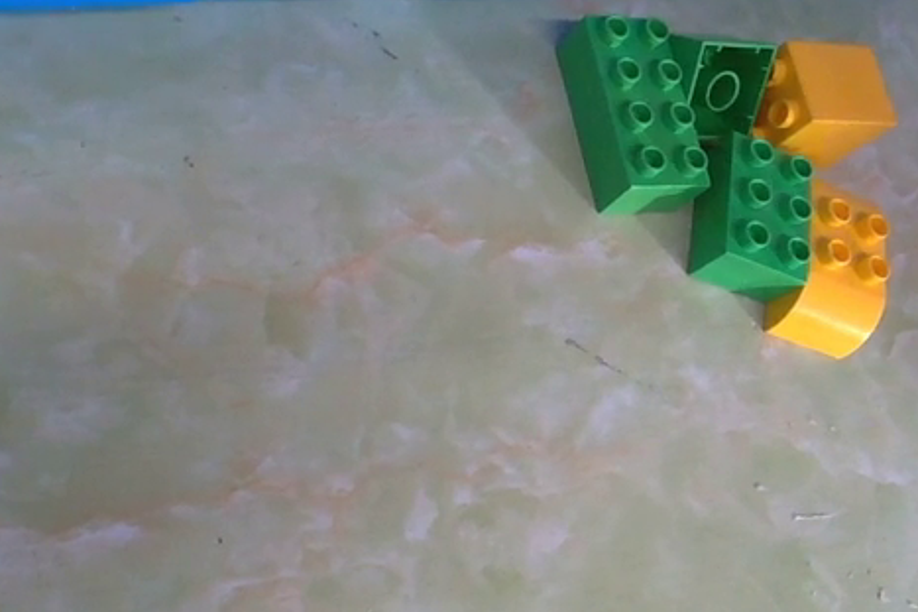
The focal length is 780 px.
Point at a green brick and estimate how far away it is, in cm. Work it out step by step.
Pixel: (724, 73)
Edge pixels: (717, 135), (723, 39)
Size in pixels = sqrt((723 - 717)^2 + (135 - 39)^2) = 96 px
Physical size: about 3.1 cm
Depth = focal length * physical size / size in pixels = 780 * 3.1 / 96 = 25.2 cm
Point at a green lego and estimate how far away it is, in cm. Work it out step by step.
Pixel: (645, 162)
Edge pixels: (609, 16), (657, 208)
Size in pixels = sqrt((657 - 609)^2 + (208 - 16)^2) = 198 px
Physical size: about 6.6 cm
Depth = focal length * physical size / size in pixels = 780 * 6.6 / 198 = 26.0 cm
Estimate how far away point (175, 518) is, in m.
0.196
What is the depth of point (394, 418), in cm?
21.9
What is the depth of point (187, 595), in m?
0.192
